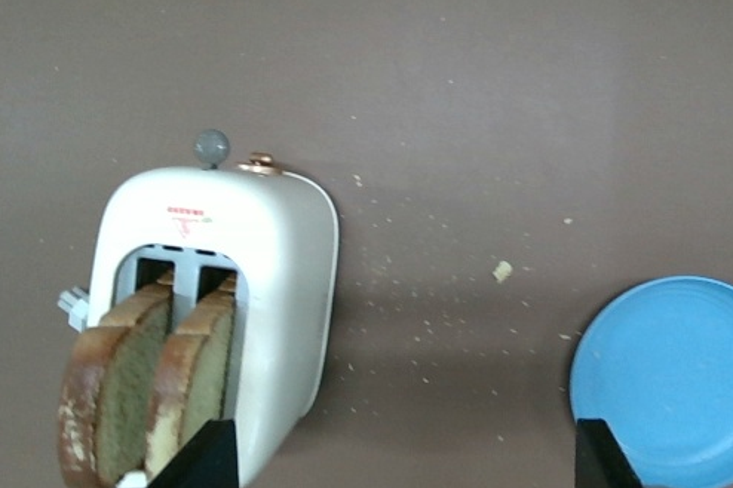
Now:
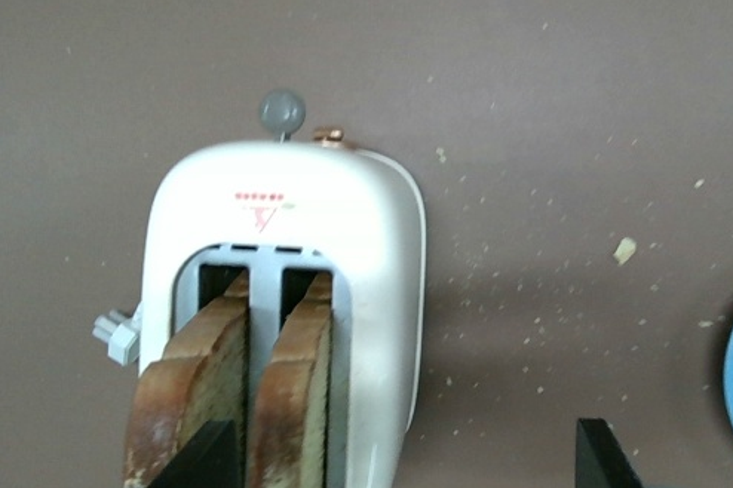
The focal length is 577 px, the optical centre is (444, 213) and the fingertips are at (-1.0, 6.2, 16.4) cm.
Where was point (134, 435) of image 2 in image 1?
[69, 376]
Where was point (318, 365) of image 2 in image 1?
[214, 340]
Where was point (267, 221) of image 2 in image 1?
[190, 230]
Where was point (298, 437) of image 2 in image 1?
[185, 387]
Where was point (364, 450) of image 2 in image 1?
[250, 409]
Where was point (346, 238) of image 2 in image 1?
[248, 247]
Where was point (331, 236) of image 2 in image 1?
[237, 245]
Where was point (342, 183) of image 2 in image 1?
[248, 206]
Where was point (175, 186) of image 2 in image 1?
[122, 199]
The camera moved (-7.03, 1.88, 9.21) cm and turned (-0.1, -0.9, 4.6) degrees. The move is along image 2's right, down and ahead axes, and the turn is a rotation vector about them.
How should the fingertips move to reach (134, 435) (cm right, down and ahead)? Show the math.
In image 1: (69, 376)
Lens distortion: small, but the parallax is too slight for a reliable depth
Depth ~ 21.2 cm
Right of the camera ~ -11.5 cm
Down from the camera ~ 8.3 cm
From the fingertips = (right, down, depth) - fingertips = (-11.5, 8.3, 21.2) - (-1.0, 6.2, 16.4) = (-10.5, 2.1, 4.8) cm
If I closed now, would that point be between the fingertips? no
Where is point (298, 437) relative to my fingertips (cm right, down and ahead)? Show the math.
In image 1: (185, 387)
Lens distortion: small
With the camera's turn undone = (185, 387) rotated by (0.1, 0.9, -4.6) degrees = (211, 404)
Disparity in x = 211 - 298 = -87 px
Pixels from centre = 211 - 444 = -233 px
Depth = (focal length * move right - pixels from centre * move ahead) / disparity = (577 * (-7.03) - (-233) * 9.21) / (-87) = (-4056.31 - (-2145.93)) / (-87) = -1910.38 / (-87) = 22.0 cm
Right of the camera = (x - centre x) * depth / focal length = (298 - 444) * 22.0 / 577 = -5.6 cm
Down from the camera = (y - centre y) * depth / focal length = (437 - 213) * 22.0 / 577 = 8.5 cm
From the fingertips = (right, down, depth) - fingertips = (-5.6, 8.5, 22.0) - (-1.0, 6.2, 16.4) = (-4.6, 2.3, 5.6) cm
If I closed now, would that point be between the fingertips? no
